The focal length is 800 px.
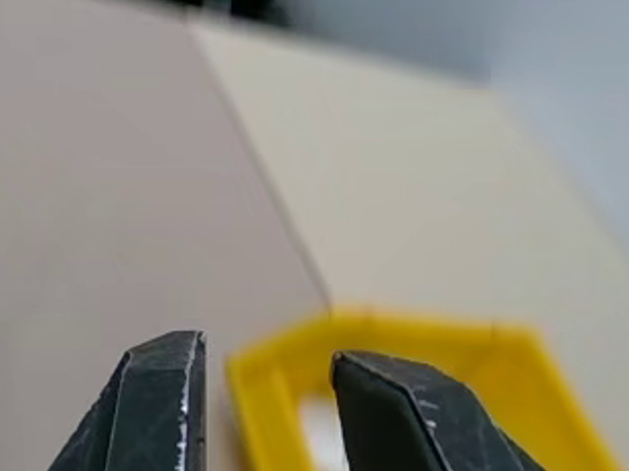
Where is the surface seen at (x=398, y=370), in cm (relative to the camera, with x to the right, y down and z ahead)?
(0.9, 1.4, 8.5)

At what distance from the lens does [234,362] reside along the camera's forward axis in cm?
35.8

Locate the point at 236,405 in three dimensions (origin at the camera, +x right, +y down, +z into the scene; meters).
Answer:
(-0.036, 0.077, 0.359)

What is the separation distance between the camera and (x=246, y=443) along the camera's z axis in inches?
13.84

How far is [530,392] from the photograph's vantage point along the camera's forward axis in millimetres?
403

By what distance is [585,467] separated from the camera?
1.202 feet

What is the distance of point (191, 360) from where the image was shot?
80mm

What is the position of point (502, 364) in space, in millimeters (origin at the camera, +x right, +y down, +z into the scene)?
(95, 66, 416)

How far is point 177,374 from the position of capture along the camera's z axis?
0.076 meters

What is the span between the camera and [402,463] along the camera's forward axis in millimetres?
73

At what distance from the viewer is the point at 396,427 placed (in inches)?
2.98

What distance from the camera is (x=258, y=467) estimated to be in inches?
13.45

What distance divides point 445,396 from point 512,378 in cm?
35.3
